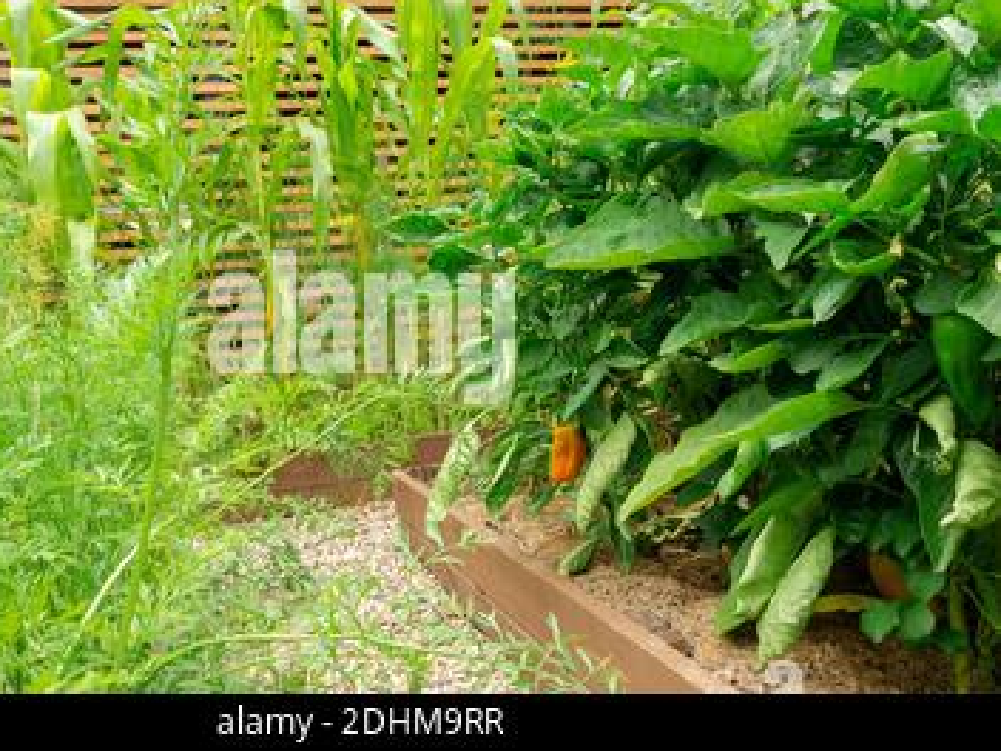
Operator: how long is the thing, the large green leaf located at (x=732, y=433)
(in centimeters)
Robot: 23.4 centimeters
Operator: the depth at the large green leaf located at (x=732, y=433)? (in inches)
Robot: 60.6 inches
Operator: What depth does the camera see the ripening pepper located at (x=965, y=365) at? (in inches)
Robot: 59.3 inches
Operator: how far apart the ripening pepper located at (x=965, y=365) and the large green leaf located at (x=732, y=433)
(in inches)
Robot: 8.4 inches
